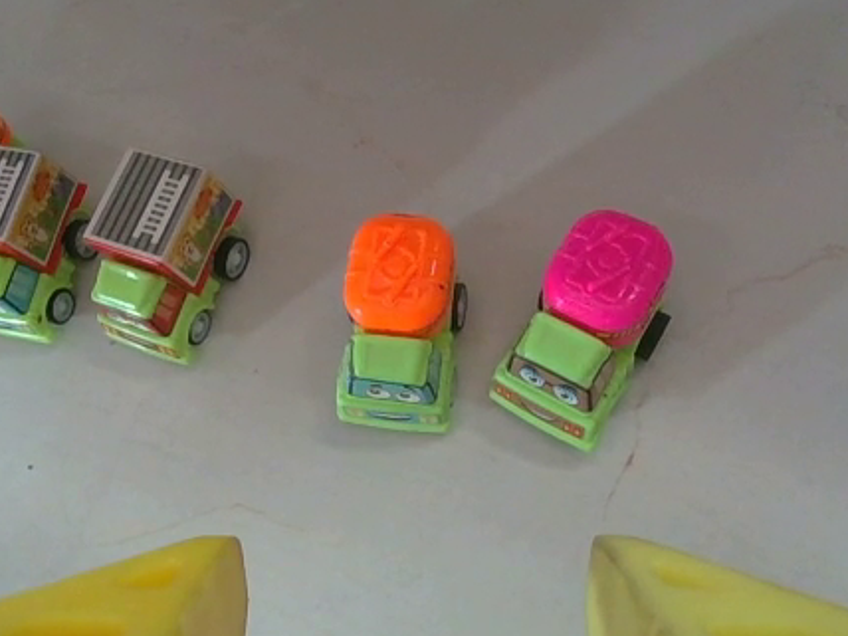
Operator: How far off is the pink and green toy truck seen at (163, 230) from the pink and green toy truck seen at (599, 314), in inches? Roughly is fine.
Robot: 4
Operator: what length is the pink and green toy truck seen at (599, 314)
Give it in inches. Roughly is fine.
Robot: 2
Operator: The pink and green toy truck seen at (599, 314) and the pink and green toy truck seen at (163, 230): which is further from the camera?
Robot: pink and green toy truck seen at (163, 230)
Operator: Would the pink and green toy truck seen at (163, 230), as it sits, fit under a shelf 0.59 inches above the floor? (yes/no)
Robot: No.
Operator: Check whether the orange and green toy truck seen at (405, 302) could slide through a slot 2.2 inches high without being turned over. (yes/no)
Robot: Yes.
